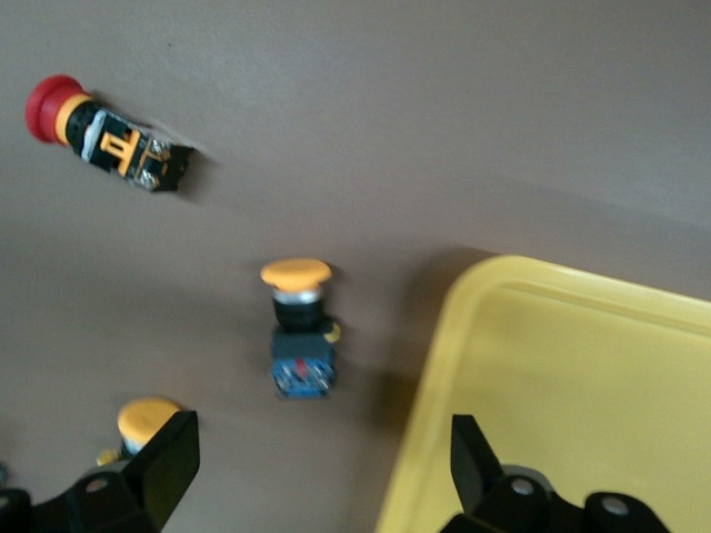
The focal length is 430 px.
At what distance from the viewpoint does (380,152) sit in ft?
0.816

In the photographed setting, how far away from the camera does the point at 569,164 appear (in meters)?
0.246

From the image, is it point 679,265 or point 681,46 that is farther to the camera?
point 679,265

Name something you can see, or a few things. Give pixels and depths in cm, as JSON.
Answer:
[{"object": "red cap", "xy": [49, 108], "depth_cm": 21.2}, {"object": "yellow-capped button", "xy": [298, 322], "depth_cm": 24.6}]

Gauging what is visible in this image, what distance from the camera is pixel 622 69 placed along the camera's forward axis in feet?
0.774

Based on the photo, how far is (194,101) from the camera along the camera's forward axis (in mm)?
246

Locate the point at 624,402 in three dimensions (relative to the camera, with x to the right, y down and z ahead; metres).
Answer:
(0.171, 0.086, 0.273)

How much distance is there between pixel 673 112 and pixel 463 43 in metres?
0.125

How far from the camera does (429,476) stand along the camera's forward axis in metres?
0.289

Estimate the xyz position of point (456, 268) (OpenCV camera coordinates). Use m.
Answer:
(0.059, 0.000, 0.260)

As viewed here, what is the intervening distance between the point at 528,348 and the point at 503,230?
77 millimetres

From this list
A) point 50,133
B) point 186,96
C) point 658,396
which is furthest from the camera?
point 658,396

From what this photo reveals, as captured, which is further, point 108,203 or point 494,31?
point 108,203

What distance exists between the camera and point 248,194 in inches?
10.08

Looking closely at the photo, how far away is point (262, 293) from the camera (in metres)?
0.268

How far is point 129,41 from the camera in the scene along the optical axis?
241 millimetres

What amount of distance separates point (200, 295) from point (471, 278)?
6.49 inches

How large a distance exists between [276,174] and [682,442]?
0.309 metres
